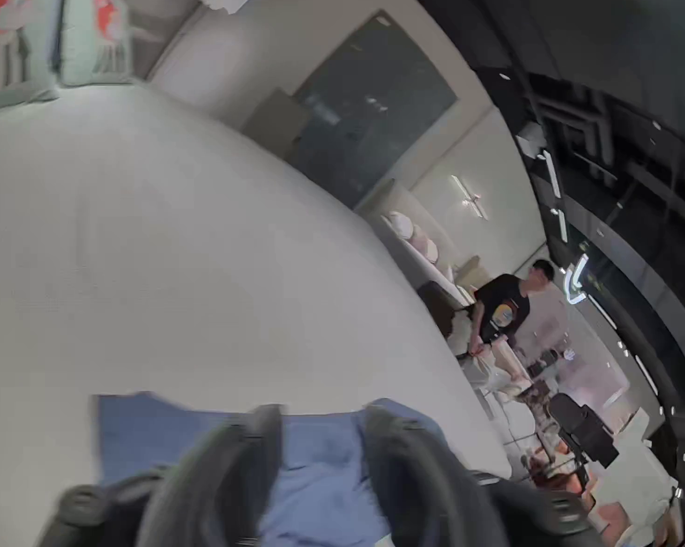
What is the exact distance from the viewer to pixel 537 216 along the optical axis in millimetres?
4350

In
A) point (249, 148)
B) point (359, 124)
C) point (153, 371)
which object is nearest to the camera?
point (153, 371)

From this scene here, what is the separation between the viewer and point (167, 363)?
188mm

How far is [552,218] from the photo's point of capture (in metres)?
4.173

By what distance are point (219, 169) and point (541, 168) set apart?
196.75 inches

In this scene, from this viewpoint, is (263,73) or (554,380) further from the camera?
(554,380)

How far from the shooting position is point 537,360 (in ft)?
18.895

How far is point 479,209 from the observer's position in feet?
12.748

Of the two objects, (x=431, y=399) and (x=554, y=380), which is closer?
(x=431, y=399)

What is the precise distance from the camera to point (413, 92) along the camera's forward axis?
8.408 ft

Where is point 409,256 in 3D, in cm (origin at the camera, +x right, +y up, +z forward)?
(64.6, 16.7, 251.6)

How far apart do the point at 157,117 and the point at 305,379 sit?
2.726 feet

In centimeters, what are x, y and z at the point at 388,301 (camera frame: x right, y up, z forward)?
(13.5, -8.2, 76.6)

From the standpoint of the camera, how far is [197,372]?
204 millimetres

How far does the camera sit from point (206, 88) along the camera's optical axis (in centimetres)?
192.8

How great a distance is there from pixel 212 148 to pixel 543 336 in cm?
801.9

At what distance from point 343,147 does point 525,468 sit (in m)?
4.715

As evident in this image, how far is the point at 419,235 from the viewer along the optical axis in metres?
3.190

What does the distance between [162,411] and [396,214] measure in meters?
3.229

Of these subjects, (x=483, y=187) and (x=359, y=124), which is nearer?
(x=359, y=124)

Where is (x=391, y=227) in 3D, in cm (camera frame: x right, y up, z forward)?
(55.6, 52.0, 294.9)

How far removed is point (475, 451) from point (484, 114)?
153.80 inches

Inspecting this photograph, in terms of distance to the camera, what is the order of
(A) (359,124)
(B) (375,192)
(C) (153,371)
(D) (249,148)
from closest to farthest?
1. (C) (153,371)
2. (D) (249,148)
3. (A) (359,124)
4. (B) (375,192)
